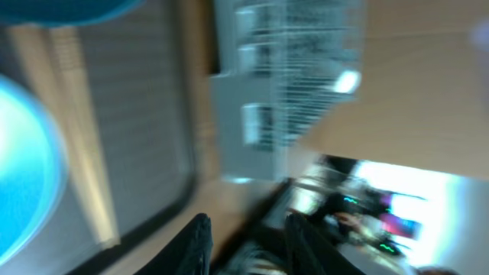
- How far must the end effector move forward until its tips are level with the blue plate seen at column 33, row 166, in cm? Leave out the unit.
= 6.0
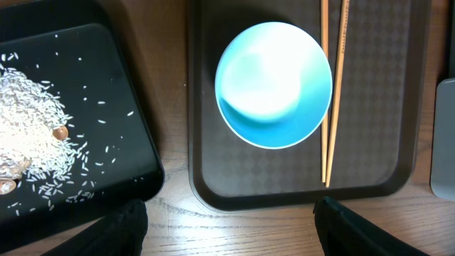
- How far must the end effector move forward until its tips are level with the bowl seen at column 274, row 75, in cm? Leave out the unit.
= 19.4
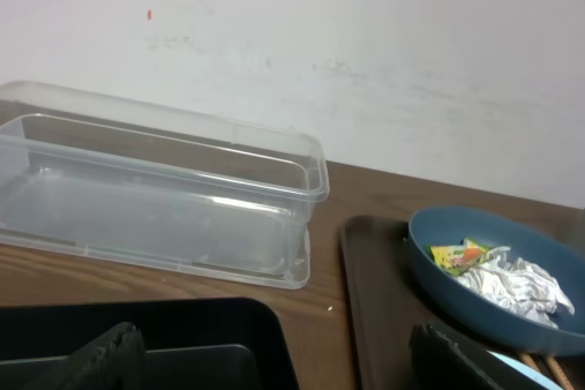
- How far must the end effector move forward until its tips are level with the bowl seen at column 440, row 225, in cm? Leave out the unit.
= 30.7
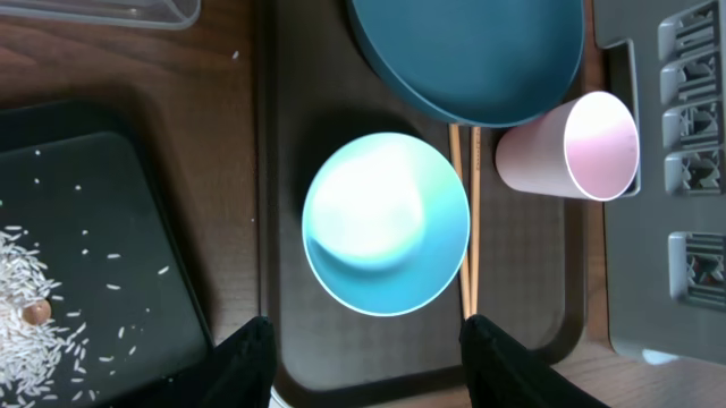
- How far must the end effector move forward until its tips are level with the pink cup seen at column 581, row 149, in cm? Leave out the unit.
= 21.9
